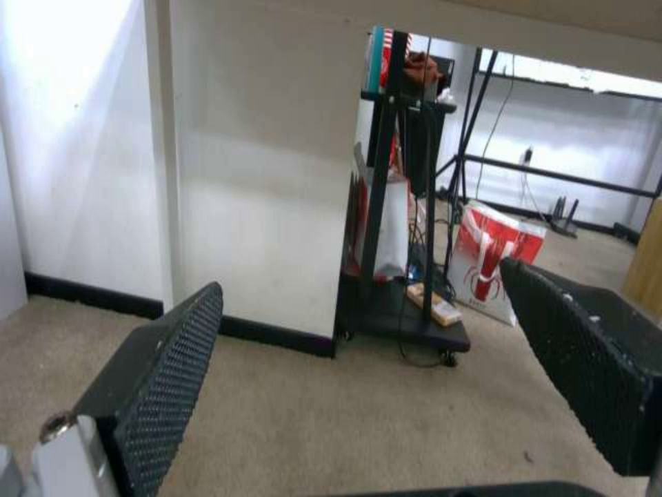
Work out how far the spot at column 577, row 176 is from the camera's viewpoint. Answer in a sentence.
From where the picture was taken, the spot at column 577, row 176 is about 273.6 centimetres away.

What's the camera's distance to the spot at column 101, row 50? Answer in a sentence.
In camera coordinates, the spot at column 101, row 50 has a depth of 77.1 centimetres.

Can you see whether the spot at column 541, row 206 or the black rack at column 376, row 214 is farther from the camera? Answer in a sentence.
Depth comparison of the spot at column 541, row 206 and the black rack at column 376, row 214: the farther is the spot at column 541, row 206.

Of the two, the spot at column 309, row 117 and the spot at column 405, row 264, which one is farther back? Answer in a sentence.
Comparing the spot at column 309, row 117 with the spot at column 405, row 264, the object at greater depth is the spot at column 405, row 264.

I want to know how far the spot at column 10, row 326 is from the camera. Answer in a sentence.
From where the picture was taken, the spot at column 10, row 326 is about 85.3 centimetres away.

